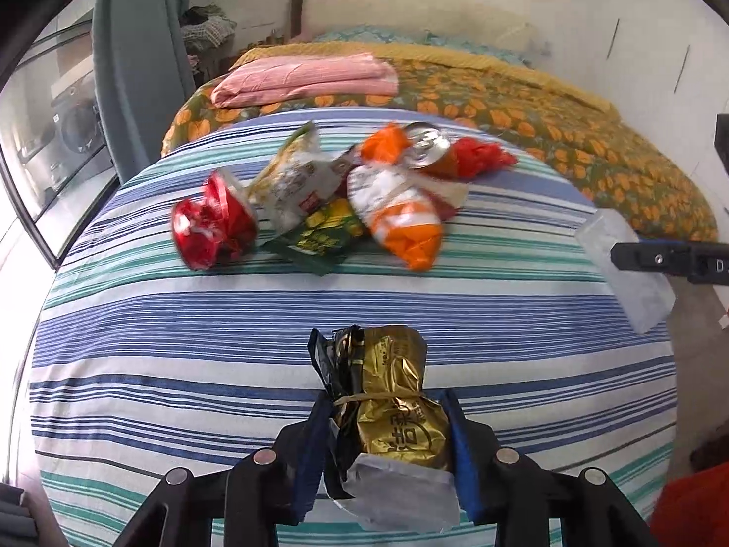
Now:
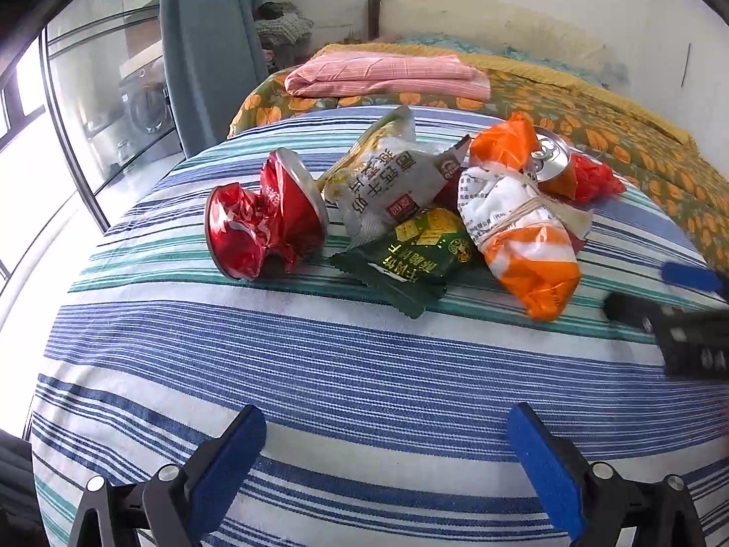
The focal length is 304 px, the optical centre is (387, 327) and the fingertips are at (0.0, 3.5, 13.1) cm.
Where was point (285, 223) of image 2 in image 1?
[229, 224]
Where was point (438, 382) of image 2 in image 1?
[346, 319]
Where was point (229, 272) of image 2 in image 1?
[191, 265]
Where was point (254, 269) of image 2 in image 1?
[210, 260]
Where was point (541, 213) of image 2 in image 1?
[407, 193]
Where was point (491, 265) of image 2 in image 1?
[374, 235]
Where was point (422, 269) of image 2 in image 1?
[327, 245]
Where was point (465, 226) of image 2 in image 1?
[354, 210]
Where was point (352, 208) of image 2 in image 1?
[275, 208]
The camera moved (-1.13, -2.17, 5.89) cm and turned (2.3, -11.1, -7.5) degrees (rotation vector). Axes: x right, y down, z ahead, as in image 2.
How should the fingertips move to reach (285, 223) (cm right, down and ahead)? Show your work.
In image 1: (229, 224)
Lens distortion: too large to triangulate
Estimated depth ≈ 12.5 cm
Right of the camera ≈ -4.5 cm
Down from the camera ≈ -4.6 cm
Offset = (right, down, depth) − fingertips = (-4.5, -4.6, 12.5) − (0.0, 3.5, 13.1) = (-4.5, -8.1, -0.6) cm
Would closing now pinch that exact spot? no
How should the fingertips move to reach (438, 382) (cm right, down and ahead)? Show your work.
In image 1: (346, 319)
Lens distortion: small
Without the rotation = (346, 319) rotated by (-2.3, 11.1, 7.5) degrees = (406, 330)
Disparity in y = 330 − 382 = -52 px
Pixels from centre = 330 − 327 = 3 px
Depth = (focal length × move down − pixels from centre × move ahead) / disparity = (304 × (-2.17) − 3 × 5.89) / (-52) = (-659.68 − 17.67) / (-52) = -677.35 / (-52) = 13.0 cm
Right of the camera = (x − centre x) × depth / focal length = (438 − 387) × 13.0 / 304 = 2.2 cm
Down from the camera = (y − centre y) × depth / focal length = (382 − 327) × 13.0 / 304 = 2.4 cm
Offset = (right, down, depth) − fingertips = (2.2, 2.4, 13.0) − (0.0, 3.5, 13.1) = (2.2, -1.1, -0.1) cm
Would closing now pinch that exact spot? maybe
